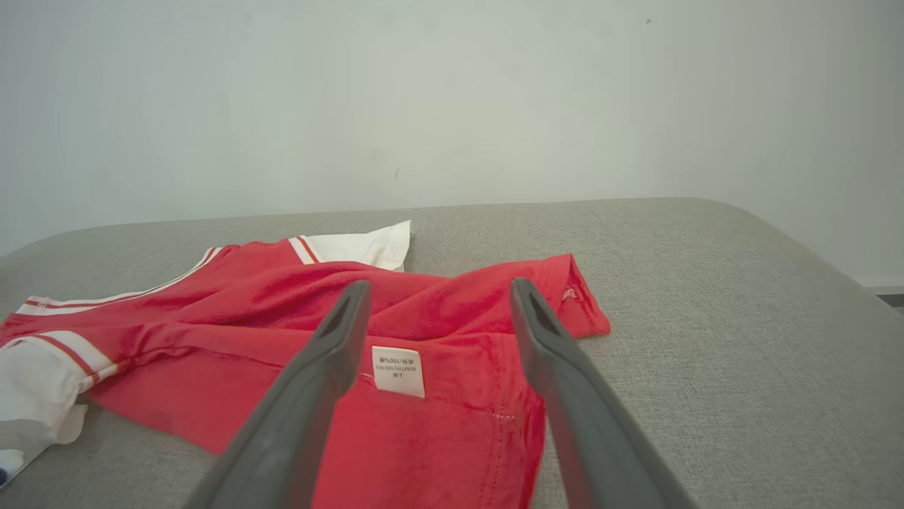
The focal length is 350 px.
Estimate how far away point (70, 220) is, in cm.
69.8
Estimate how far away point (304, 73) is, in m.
0.538
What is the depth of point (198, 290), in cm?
27.4
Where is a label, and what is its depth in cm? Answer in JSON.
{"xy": [400, 370], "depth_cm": 18.3}
